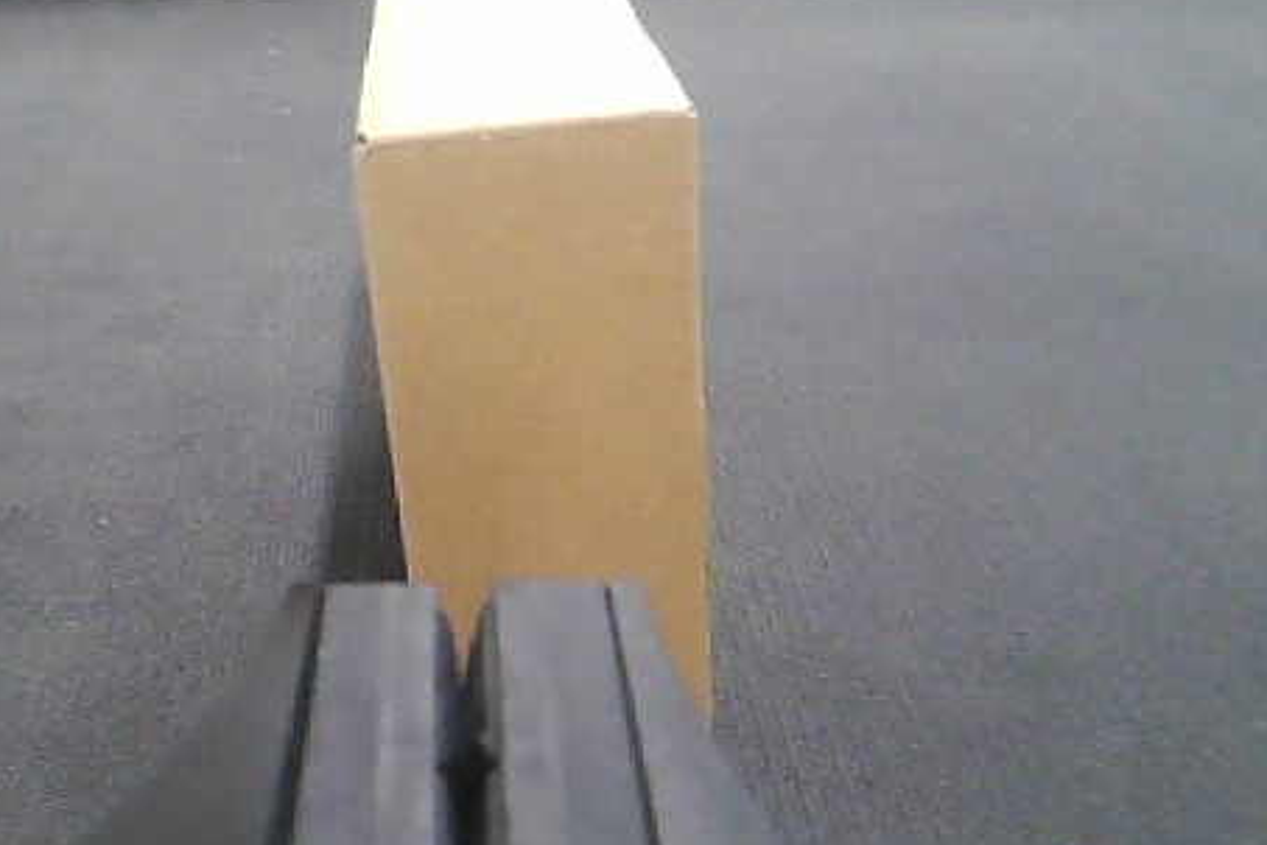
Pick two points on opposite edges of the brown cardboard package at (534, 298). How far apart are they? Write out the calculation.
Actual span ≈ 5.1 cm
Endpoints: (372, 304), (696, 294)
Apparent span = √((696 − 372)² + (304 − 294)²) = 324 px
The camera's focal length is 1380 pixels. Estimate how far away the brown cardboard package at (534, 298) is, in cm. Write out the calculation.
Distance = focal length × actual span ÷ apparent span = 1380 × 5.1 ÷ 324 = 21.7 cm
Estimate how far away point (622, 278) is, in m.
0.219
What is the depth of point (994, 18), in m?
0.847
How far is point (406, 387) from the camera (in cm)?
22.7
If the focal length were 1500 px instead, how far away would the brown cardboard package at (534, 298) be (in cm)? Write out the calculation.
Distance = focal length × actual span ÷ apparent span = 1500 × 5.1 ÷ 324 = 23.6 cm
